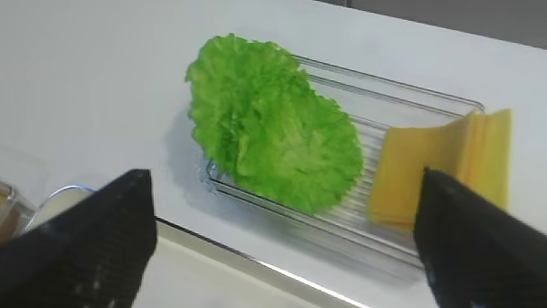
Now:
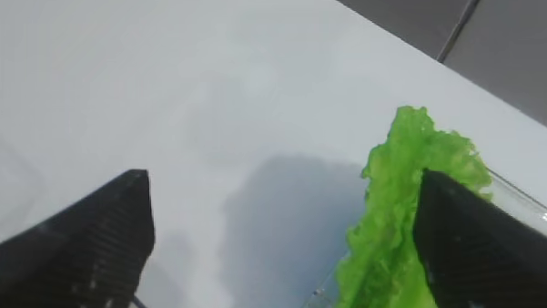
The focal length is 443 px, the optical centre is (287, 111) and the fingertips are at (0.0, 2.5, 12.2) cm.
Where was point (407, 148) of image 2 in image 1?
[221, 59]
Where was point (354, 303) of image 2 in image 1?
[222, 152]
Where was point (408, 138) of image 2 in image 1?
[221, 54]
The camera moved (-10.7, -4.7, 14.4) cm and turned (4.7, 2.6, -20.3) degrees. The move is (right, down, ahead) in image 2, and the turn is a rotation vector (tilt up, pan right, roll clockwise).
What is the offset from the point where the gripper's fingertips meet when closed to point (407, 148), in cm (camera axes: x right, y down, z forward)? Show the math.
Same point in image 1: (221, 59)
Lens distortion: small
Without the rotation = (221, 59) rotated by (-4.7, -2.6, 20.3) degrees = (217, 71)
Parallax in x = 217 − 407 = -190 px
Pixels from centre = 217 − 287 = -70 px
Depth = (focal length × move right − pixels from centre × move ahead) ÷ parallax = (443 × (-10.7) − (-70) × 14.4) ÷ (-190) = (-4740.1 − (-1008)) ÷ (-190) = -3732.1 ÷ (-190) = 19.6 cm
Right of the camera = (x − centre x) × depth ÷ focal length = (407 − 287) × 19.6 ÷ 443 = 5.3 cm
Down from the camera = (y − centre y) × depth ÷ focal length = (148 − 111) × 19.6 ÷ 443 = 1.6 cm
From the fingertips = (right, down, depth) − fingertips = (5.3, 1.6, 19.6) − (0.0, 2.5, 12.2) = (5.3, -0.9, 7.4) cm
Between the fingers? no
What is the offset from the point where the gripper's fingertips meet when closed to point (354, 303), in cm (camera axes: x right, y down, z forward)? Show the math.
Same point in image 1: (222, 152)
Lens distortion: small
Without the rotation = (222, 152) rotated by (-4.7, -2.6, 20.3) degrees = (184, 160)
Parallax in x = 184 − 354 = -170 px
Pixels from centre = 184 − 287 = -103 px
Depth = (focal length × move right − pixels from centre × move ahead) ÷ parallax = (443 × (-10.7) − (-103) × 14.4) ÷ (-170) = (-4740.1 − (-1483.2)) ÷ (-170) = -3256.9 ÷ (-170) = 19.2 cm
Right of the camera = (x − centre x) × depth ÷ focal length = (354 − 287) × 19.2 ÷ 443 = 2.9 cm
Down from the camera = (y − centre y) × depth ÷ focal length = (303 − 111) × 19.2 ÷ 443 = 8.3 cm
From the fingertips = (right, down, depth) − fingertips = (2.9, 8.3, 19.2) − (0.0, 2.5, 12.2) = (2.9, 5.8, 7.0) cm
Between the fingers? no
